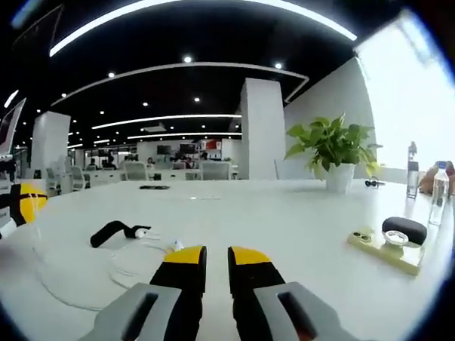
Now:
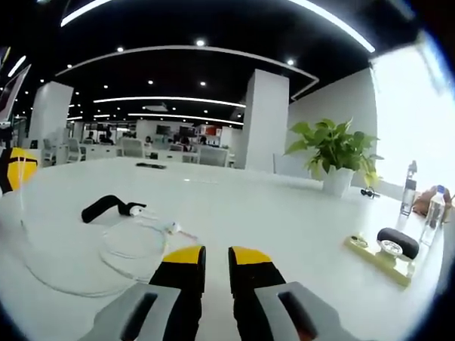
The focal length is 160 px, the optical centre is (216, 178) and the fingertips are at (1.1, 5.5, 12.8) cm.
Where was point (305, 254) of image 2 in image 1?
[307, 257]
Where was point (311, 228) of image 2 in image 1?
[313, 231]
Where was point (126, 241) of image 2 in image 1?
[133, 261]
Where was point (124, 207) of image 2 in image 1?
[129, 231]
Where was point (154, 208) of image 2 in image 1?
[158, 229]
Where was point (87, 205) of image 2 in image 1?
[95, 232]
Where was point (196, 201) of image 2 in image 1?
[199, 217]
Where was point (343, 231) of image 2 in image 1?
[347, 228]
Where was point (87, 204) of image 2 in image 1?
[95, 230]
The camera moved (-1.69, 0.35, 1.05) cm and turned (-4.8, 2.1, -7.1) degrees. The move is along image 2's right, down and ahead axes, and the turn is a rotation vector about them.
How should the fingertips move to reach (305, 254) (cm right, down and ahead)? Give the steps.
Match in image 1: (307, 257)
Lens distortion: too large to triangulate
Depth: about 16.9 cm
Right of the camera: about 11.8 cm
Down from the camera: about 10.1 cm
Offset = (right, down, depth) - fingertips = (11.8, 10.1, 16.9) - (1.1, 5.5, 12.8) = (10.7, 4.6, 4.1) cm
Between the fingers? no
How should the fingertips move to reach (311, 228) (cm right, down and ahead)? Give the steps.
Match in image 1: (313, 231)
Lens distortion: significant, but it mostly cancels in the depth
Corrected for the turn = (313, 231) rotated by (4.8, -2.1, 7.1) degrees = (297, 226)
Shift in x = 297 - 311 = -14 px
Pixels from centre = 297 - 216 = 81 px
Depth = (focal length * move right - pixels from centre * move ahead) / shift = (160 * (-1.69) - 81 * 1.05) / (-14) = (-270.4 - 85.05) / (-14) = -355.45 / (-14) = 25.4 cm
Right of the camera: about 17.9 cm
Down from the camera: about 9.7 cm
Offset = (right, down, depth) - fingertips = (17.9, 9.7, 25.4) - (1.1, 5.5, 12.8) = (16.8, 4.2, 12.6) cm
Between the fingers? no
